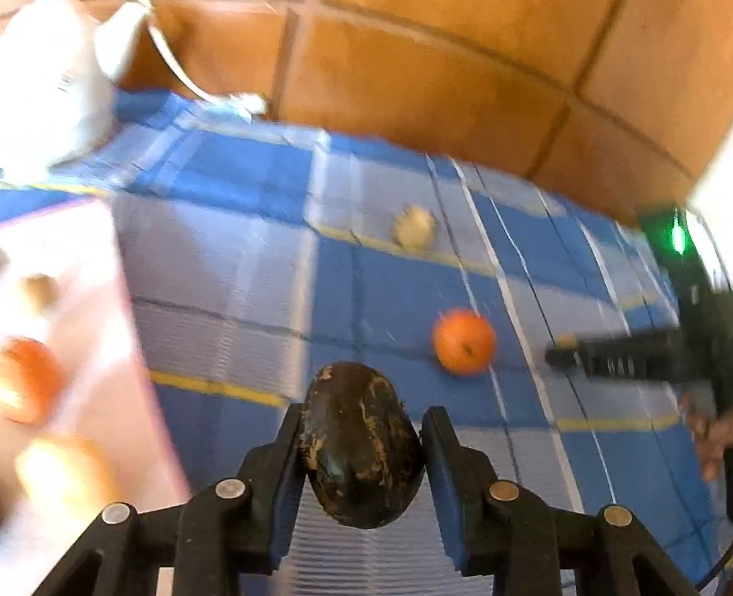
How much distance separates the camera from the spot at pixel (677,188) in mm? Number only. 553
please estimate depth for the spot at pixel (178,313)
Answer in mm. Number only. 210
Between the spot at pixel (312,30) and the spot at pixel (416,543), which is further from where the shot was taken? spot at pixel (312,30)
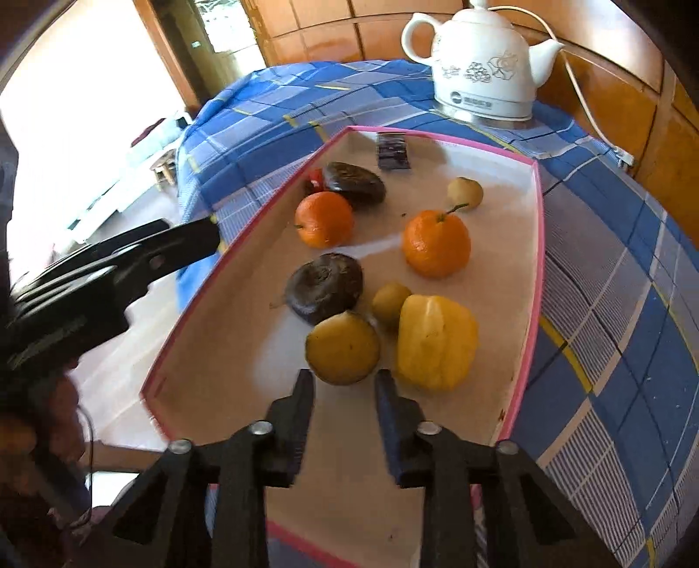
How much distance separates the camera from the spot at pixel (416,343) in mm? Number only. 118
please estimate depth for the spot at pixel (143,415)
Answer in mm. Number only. 736
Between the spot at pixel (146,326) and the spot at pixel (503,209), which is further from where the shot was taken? spot at pixel (146,326)
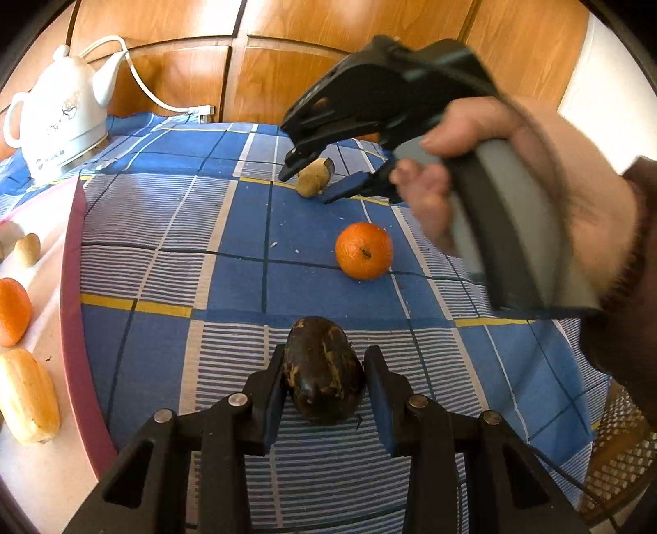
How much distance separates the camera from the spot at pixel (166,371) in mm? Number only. 99
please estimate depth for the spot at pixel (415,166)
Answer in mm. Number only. 102
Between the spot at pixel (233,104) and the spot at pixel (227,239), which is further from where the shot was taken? spot at pixel (233,104)
